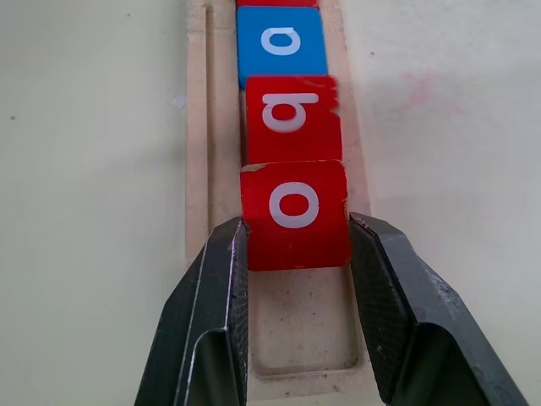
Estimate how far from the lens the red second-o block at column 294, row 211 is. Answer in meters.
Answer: Roughly 0.095 metres.
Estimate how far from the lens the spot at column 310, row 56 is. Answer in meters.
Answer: Roughly 0.116 metres.
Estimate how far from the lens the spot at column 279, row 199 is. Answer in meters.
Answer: Roughly 0.096 metres.
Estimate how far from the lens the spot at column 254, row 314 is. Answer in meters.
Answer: Roughly 0.098 metres.
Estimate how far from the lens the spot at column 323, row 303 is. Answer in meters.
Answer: Roughly 0.099 metres.
